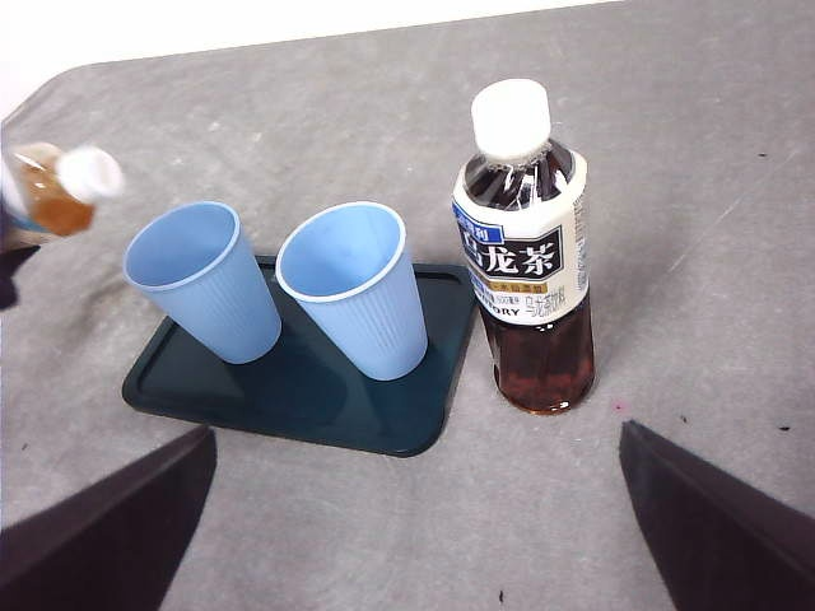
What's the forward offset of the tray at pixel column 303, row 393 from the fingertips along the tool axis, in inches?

10.3

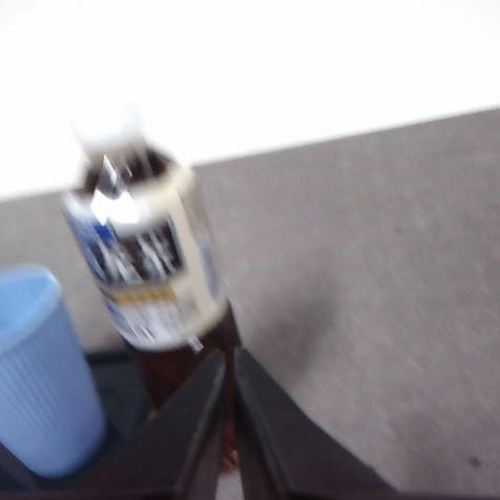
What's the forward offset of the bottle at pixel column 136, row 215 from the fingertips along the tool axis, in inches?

3.0

